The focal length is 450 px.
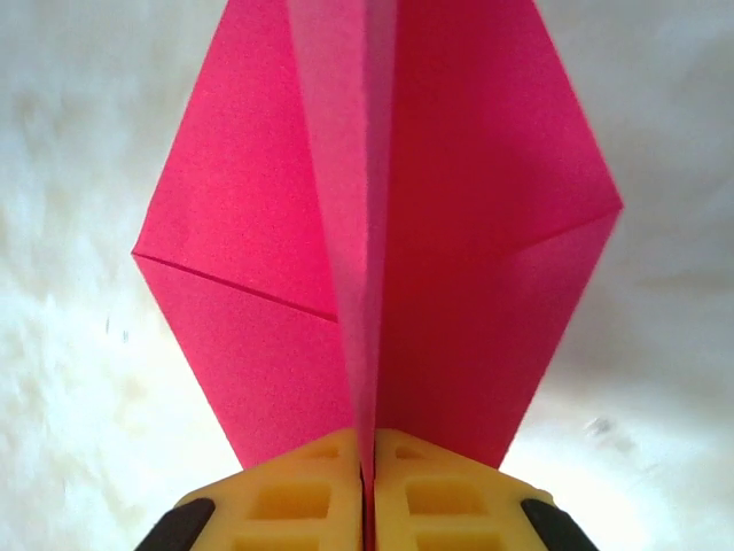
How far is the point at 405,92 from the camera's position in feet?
0.263

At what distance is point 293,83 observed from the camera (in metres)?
0.084

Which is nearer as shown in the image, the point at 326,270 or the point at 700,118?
the point at 326,270

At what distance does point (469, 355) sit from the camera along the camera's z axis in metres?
0.092

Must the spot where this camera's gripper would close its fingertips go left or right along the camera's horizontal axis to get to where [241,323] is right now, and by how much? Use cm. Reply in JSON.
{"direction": "left", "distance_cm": 2.6}

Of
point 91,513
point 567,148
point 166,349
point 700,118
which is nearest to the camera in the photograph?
point 567,148

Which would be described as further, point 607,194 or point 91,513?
point 91,513

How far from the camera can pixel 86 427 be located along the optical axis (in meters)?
0.197

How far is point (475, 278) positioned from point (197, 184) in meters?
0.058

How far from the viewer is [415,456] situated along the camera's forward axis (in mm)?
77

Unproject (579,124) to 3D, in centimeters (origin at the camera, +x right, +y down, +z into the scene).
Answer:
(4.1, -3.0, 8.6)

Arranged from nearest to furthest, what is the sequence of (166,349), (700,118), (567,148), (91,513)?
(567,148), (700,118), (166,349), (91,513)

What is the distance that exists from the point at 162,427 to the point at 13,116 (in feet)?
0.499

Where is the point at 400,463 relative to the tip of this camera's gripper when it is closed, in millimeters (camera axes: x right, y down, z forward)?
(5, -5, -20)

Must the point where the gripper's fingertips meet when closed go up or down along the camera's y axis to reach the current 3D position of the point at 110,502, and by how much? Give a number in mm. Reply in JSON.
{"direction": "down", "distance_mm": 62}

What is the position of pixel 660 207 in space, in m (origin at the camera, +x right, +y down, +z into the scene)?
(0.078, -0.020, 0.120)

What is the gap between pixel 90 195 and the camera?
0.610 feet

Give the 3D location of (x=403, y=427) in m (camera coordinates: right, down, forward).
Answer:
(0.007, 0.030, 0.093)

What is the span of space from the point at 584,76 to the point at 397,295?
0.288 ft

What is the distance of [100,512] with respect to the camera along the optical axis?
0.198m

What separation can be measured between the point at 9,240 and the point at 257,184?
18.4cm

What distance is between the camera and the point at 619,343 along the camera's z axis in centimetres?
12.5

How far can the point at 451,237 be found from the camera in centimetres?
8.6

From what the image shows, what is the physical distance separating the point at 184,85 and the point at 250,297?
0.116m

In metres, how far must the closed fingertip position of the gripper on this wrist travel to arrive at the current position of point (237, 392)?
0.031

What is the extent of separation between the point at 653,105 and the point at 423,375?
0.315 feet

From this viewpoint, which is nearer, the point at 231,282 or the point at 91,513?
the point at 231,282
